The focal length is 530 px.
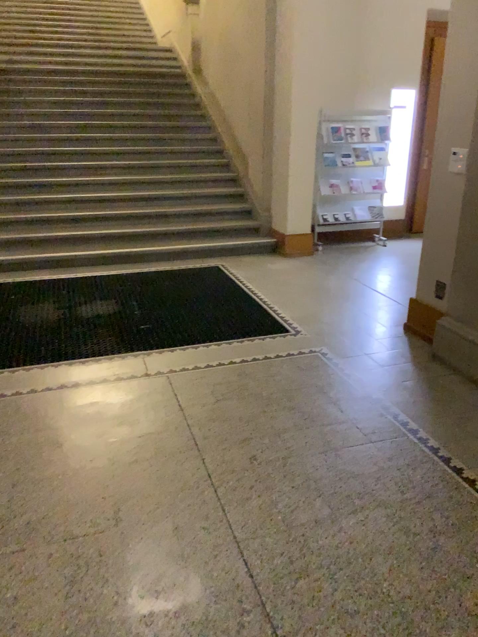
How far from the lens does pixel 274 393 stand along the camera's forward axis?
2959mm

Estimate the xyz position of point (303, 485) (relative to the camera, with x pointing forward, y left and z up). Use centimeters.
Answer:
(221, -28, -73)

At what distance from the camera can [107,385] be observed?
306 centimetres

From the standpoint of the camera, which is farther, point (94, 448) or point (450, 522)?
point (94, 448)

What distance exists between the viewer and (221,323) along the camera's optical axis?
3973 mm

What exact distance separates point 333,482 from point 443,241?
73.2 inches

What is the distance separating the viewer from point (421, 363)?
10.9 feet

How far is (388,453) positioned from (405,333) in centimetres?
148

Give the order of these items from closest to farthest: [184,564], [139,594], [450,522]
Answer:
[139,594] → [184,564] → [450,522]

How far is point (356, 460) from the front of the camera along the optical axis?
238cm

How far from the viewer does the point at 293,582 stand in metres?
1.74

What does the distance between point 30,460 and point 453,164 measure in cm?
286

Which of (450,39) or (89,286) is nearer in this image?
(450,39)

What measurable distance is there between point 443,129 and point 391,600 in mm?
2714

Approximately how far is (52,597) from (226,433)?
1091 millimetres

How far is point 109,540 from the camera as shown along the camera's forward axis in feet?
6.31

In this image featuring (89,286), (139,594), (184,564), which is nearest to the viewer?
(139,594)

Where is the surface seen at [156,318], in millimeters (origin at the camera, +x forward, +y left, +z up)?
(4066, 627, -54)

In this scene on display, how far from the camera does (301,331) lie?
151 inches

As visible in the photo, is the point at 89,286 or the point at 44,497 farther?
the point at 89,286

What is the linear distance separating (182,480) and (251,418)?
583 millimetres

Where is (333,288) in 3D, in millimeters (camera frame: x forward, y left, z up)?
(4789, -870, 208)

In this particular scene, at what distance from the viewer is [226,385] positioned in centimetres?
304
